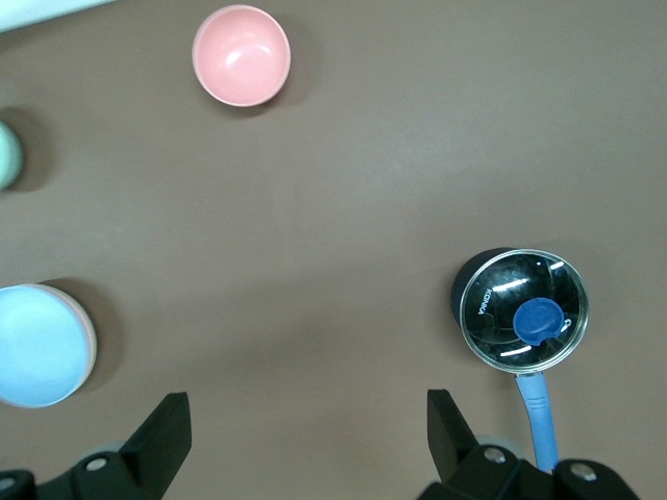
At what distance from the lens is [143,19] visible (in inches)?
23.95

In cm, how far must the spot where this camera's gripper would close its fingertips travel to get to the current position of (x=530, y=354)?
45.8

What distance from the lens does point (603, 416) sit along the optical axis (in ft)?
2.03

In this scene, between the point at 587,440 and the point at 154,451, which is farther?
the point at 587,440

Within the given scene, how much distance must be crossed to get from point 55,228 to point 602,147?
2.812 ft

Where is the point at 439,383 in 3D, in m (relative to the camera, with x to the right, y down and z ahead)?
(0.163, 0.209, 0.634)

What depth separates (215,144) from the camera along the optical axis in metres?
0.62

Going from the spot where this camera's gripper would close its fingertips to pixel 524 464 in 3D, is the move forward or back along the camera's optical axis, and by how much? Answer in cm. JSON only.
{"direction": "back", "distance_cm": 5.8}

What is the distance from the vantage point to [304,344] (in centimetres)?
64.3

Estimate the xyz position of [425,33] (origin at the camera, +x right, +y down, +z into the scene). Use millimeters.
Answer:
(131, -319, 585)

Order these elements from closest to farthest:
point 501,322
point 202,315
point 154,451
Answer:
point 154,451 → point 501,322 → point 202,315

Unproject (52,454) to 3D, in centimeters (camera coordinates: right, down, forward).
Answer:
(-48.8, 35.0, 68.7)

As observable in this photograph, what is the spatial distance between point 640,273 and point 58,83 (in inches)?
37.00

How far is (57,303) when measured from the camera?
2.109 ft

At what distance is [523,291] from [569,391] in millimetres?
226

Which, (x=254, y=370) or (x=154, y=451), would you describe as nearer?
(x=154, y=451)

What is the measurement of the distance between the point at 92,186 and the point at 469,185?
591 millimetres

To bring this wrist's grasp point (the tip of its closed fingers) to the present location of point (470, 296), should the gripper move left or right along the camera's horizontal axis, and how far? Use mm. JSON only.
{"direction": "right", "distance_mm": 187}

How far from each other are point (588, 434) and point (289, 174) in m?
0.62

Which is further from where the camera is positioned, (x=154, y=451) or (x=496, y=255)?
(x=496, y=255)

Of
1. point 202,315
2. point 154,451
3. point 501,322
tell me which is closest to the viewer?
point 154,451

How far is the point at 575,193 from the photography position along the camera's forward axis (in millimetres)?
597

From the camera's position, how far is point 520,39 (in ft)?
1.90

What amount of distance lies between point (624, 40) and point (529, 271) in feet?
1.21

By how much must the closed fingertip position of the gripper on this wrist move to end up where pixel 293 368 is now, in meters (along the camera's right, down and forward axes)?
(-0.058, 0.127, 0.483)

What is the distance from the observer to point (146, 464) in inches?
4.55

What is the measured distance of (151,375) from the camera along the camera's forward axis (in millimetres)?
665
